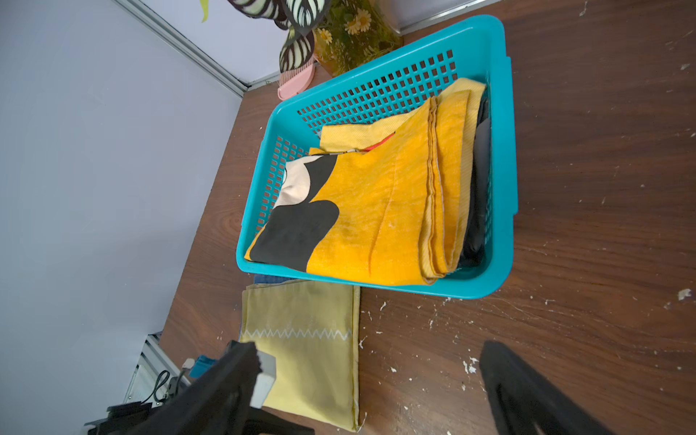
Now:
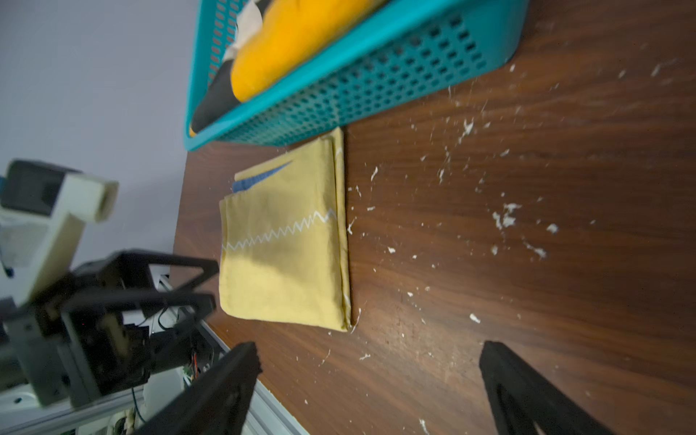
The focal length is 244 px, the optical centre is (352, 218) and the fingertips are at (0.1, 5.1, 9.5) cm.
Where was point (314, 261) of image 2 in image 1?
[330, 367]
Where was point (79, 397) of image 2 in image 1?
out of view
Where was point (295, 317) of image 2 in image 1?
[308, 411]
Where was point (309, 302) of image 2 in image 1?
[322, 400]
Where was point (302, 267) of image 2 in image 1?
[318, 368]
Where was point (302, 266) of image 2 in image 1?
[318, 367]
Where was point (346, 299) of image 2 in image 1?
[355, 404]
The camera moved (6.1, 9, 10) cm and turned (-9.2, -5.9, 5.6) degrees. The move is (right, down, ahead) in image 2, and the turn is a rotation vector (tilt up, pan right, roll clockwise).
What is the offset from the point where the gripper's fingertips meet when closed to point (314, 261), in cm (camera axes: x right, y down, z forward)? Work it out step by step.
In image 1: (330, 367)
Lens distortion: small, but non-square pixels can throw off triangulation
Estimated depth ≈ 25.9 cm
Right of the camera ≈ -4.1 cm
Down from the camera ≈ 4.3 cm
From the fingertips = (right, down, depth) - fingertips = (-4.1, 4.3, 25.9) - (0.1, 5.1, 9.5) = (-4.2, -0.8, 16.4) cm
Between the fingers? no
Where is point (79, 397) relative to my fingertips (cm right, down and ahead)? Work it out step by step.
In image 1: out of view, so can't triangulate
Estimated depth ≈ 15.7 cm
Right of the camera ≈ -17.6 cm
Down from the camera ≈ 10.8 cm
From the fingertips = (right, down, depth) - fingertips = (-17.6, 10.8, 15.7) - (0.1, 5.1, 9.5) = (-17.7, 5.7, 6.2) cm
Between the fingers? no
